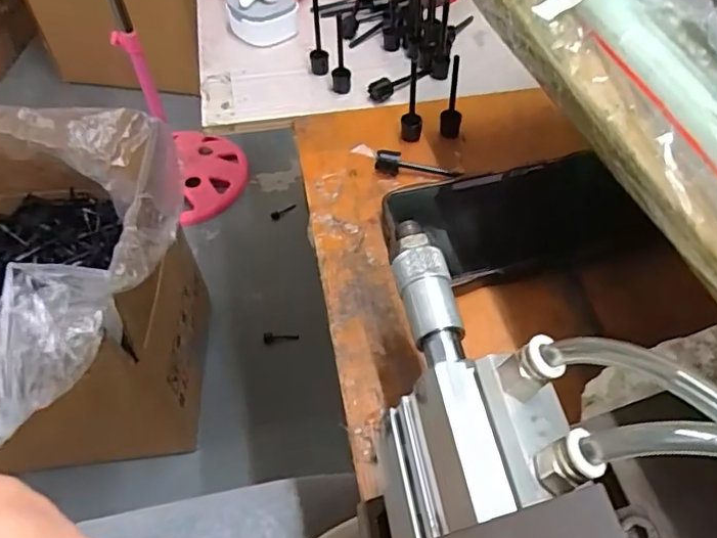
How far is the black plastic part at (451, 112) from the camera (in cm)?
39.6
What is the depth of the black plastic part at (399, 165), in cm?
38.3
